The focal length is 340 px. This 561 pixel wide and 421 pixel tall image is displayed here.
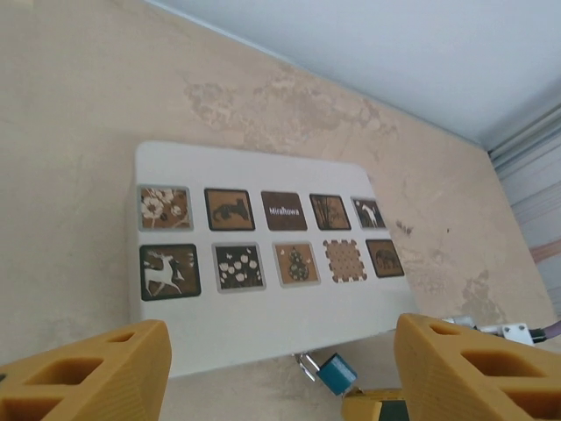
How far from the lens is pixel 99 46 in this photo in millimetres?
413

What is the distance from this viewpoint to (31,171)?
307 millimetres

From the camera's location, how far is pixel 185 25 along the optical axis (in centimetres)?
50.6

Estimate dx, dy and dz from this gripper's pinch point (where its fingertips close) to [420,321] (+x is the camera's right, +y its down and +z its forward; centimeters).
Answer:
(3.5, -0.6, -0.9)

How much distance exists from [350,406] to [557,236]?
0.631 metres

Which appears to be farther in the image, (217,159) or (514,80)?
(514,80)

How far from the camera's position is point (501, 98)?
0.749 m

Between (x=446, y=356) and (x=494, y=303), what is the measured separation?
54.6cm

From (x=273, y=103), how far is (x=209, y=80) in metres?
0.098

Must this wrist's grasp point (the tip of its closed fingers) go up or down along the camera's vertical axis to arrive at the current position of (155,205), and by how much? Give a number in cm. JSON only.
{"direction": "up", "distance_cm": 3.6}

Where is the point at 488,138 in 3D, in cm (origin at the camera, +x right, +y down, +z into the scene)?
(52.2, -17.3, 83.5)

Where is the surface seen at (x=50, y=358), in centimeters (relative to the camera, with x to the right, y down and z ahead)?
(-4.8, 3.2, 7.1)

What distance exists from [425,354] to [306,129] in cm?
46.2

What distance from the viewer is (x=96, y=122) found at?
1.184ft

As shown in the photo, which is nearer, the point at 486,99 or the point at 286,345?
the point at 286,345

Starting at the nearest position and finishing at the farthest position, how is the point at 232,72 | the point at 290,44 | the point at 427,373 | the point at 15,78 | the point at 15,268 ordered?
the point at 427,373 < the point at 15,268 < the point at 15,78 < the point at 232,72 < the point at 290,44

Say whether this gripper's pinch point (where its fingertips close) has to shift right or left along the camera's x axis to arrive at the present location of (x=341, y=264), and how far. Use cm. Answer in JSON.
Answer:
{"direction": "right", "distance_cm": 5.6}

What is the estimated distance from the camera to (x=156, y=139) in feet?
1.260

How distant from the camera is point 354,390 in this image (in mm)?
300

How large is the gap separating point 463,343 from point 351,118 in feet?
1.801

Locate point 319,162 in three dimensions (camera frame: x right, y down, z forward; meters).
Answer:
(0.044, -0.047, 0.357)

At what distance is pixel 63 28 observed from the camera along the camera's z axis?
1.320 feet

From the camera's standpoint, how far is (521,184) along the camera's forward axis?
0.746 m

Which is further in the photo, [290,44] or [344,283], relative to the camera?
[290,44]

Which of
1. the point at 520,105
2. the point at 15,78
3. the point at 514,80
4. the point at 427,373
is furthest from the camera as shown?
the point at 520,105

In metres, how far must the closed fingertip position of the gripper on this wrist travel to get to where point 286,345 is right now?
0.165

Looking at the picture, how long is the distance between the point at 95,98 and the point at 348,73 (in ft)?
1.634
